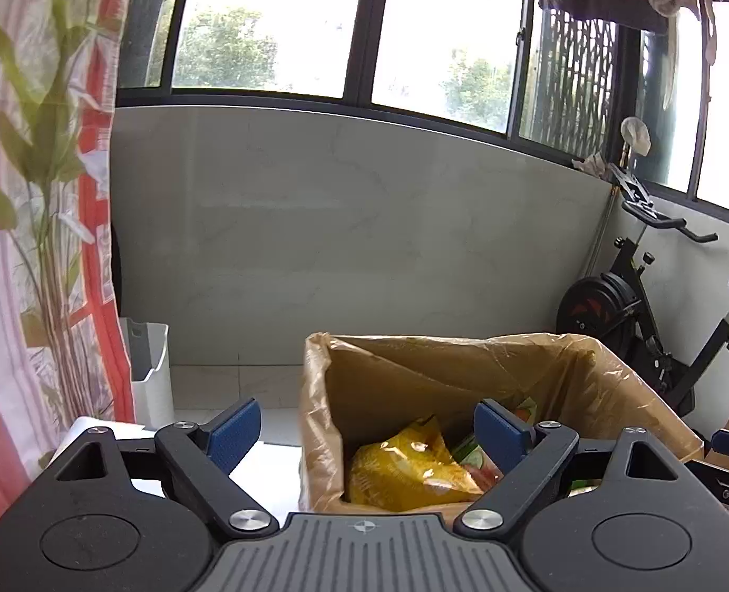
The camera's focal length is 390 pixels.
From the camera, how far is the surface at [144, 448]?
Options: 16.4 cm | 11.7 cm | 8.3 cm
8.3 cm

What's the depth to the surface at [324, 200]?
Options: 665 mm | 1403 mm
1403 mm

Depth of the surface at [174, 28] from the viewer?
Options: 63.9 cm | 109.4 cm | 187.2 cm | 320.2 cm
109.4 cm

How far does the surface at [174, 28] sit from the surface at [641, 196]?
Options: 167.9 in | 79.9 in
79.9 in

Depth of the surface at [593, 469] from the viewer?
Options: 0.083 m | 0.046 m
0.083 m

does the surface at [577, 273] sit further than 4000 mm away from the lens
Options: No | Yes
No

